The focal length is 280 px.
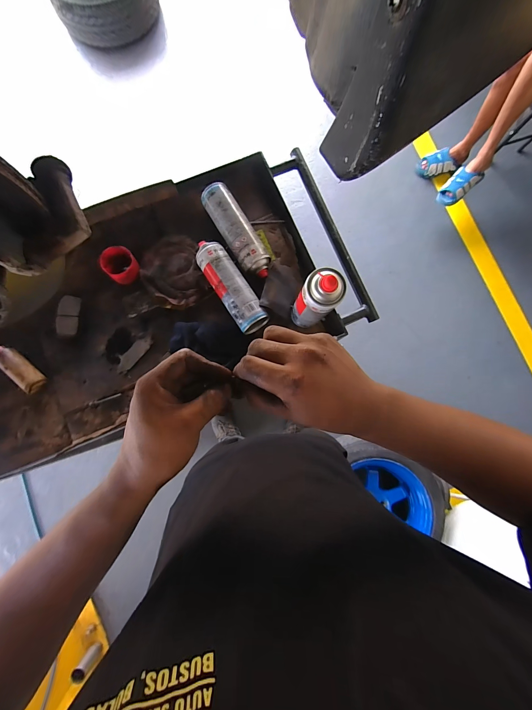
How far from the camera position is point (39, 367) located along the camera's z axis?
588 millimetres

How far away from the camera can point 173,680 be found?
163 millimetres

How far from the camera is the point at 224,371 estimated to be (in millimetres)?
278

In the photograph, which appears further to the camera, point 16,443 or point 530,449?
point 16,443

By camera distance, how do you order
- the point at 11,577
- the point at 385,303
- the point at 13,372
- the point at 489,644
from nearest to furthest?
the point at 489,644 → the point at 11,577 → the point at 13,372 → the point at 385,303

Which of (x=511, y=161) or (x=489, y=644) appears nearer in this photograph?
(x=489, y=644)

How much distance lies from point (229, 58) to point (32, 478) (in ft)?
7.911

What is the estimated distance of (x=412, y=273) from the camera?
1.418m

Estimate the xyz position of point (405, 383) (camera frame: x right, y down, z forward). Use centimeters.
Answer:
(66.7, 13.6, 136.0)

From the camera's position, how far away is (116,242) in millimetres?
611

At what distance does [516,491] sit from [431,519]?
3.432 ft

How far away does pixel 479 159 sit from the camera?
4.181ft

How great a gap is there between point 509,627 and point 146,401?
28.6cm

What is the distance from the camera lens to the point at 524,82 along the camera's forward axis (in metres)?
1.075

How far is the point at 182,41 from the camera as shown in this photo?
1629 mm

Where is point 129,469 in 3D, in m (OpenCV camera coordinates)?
(-0.116, 0.097, 0.241)

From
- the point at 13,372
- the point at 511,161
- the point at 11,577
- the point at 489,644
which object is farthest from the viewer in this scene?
the point at 511,161

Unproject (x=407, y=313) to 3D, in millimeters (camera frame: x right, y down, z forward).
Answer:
(671, -197, 1350)

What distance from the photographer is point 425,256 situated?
1.432 metres

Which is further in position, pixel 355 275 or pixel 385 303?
pixel 385 303

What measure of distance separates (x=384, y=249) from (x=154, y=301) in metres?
1.205

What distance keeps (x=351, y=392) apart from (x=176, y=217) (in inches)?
23.43

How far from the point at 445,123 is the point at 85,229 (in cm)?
198.8
